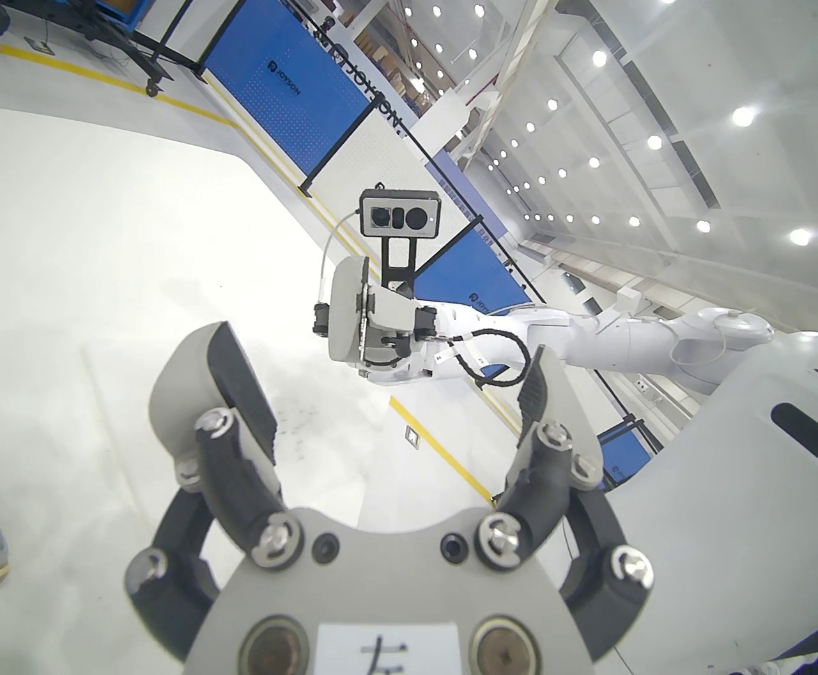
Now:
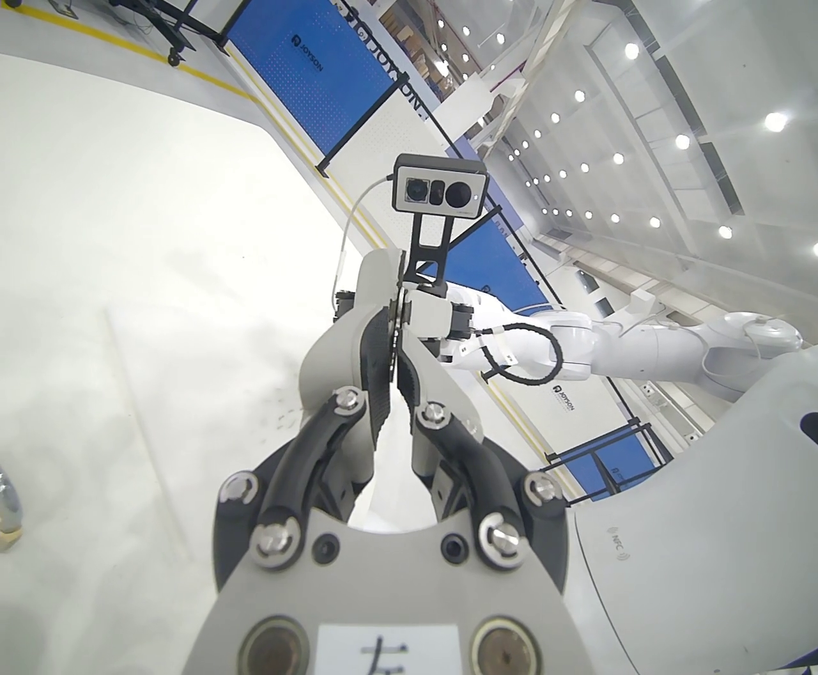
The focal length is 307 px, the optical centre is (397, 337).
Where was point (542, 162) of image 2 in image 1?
[521, 170]
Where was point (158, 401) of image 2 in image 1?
[137, 433]
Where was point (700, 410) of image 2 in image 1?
[694, 401]
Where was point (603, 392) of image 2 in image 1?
[597, 390]
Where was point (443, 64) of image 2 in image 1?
[419, 81]
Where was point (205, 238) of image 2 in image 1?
[182, 269]
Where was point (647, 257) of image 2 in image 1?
[629, 256]
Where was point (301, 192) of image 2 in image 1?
[280, 216]
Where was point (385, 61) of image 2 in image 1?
[360, 82]
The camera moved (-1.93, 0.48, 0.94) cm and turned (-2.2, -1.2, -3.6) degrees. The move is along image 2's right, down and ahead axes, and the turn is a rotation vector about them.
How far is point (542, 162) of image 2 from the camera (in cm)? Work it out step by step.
Same point in image 1: (521, 170)
Lens distortion: small
With the camera's turn undone = (521, 170) rotated by (2.2, 1.2, 3.6) degrees = (542, 161)
Disparity in y = 161 − 162 = -1 px, too small to triangulate
Depth by eye ≈ 674.6 cm
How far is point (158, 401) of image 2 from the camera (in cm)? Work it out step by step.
Same point in image 1: (137, 433)
Lens distortion: too large to triangulate
Depth by eye ≈ 22.4 cm
